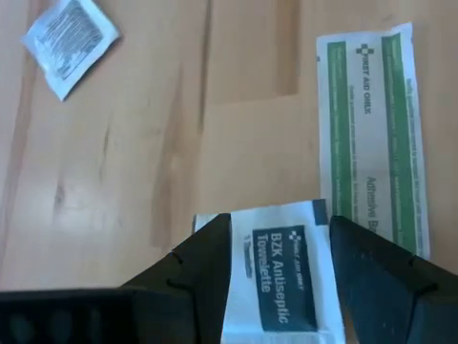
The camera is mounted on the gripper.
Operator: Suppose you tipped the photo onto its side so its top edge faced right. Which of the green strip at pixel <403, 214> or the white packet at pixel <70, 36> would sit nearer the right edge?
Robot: The white packet.
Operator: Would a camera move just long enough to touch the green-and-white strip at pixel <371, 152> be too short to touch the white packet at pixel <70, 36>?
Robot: Yes.
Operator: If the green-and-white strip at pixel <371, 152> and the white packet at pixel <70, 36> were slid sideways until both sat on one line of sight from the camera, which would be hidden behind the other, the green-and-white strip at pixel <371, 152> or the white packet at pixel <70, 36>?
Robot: The white packet.
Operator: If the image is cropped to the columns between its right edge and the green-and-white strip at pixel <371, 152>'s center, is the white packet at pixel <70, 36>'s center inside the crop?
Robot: No.
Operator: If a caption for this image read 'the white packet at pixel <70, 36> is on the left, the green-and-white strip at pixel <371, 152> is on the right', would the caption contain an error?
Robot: No.
